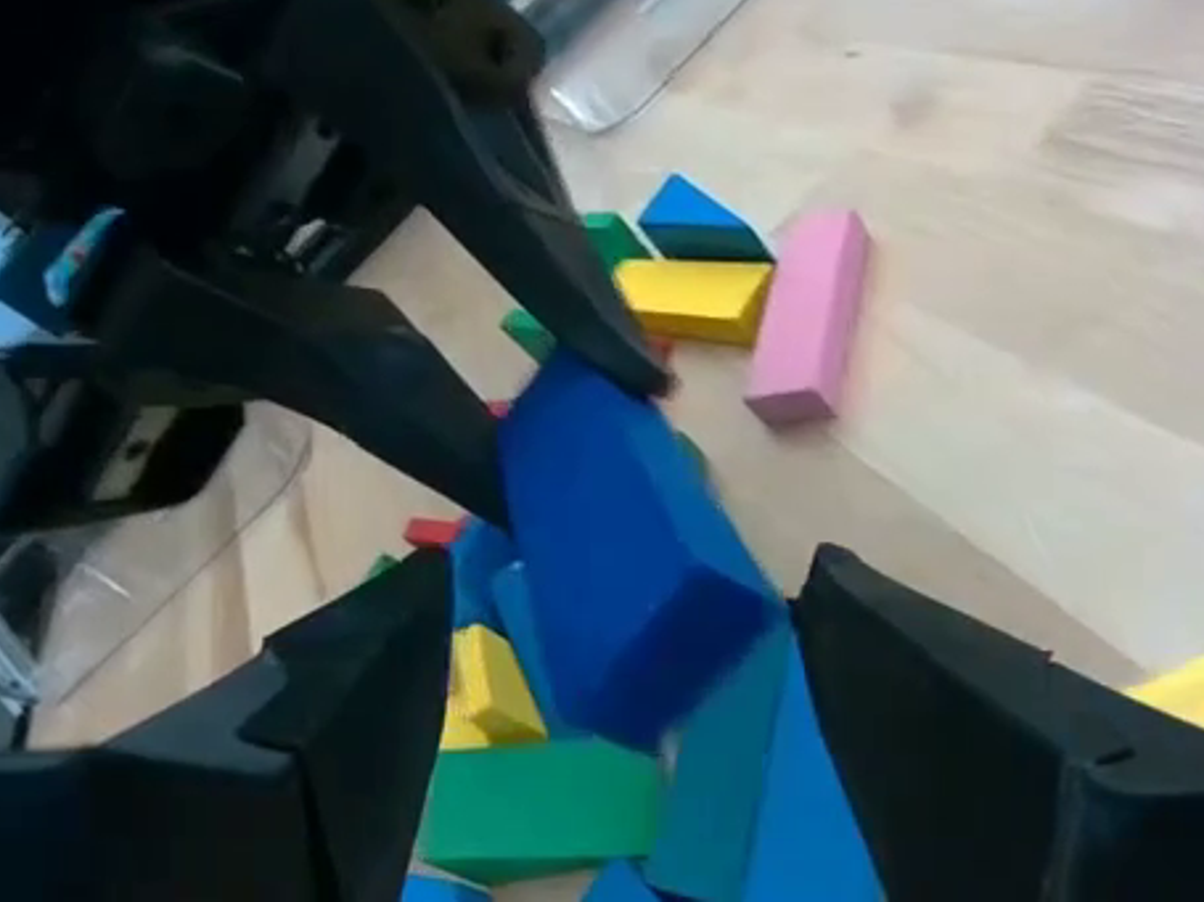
Suppose a haze effect is added that grows stronger toward the top of the picture; which of the pink block at (800, 358) or the blue block at (660, 601) looks hazier?
the pink block
From the camera's view, which side of the pink block at (800, 358) faces away from the green block at (541, 808), right or left, so a sideways reach there won't hit the green block at (541, 808)?
right
Does the blue block at (660, 601) fall short of being as far from the camera as the green block at (541, 808)?
yes
Is it true that the blue block at (660, 601) is closer to the camera than the pink block at (800, 358)?
yes
Suppose a hand passes sideways just in front of the lens, blocking the pink block at (800, 358) earlier than the green block at (541, 808). From which side, left or right, did it enter?
right
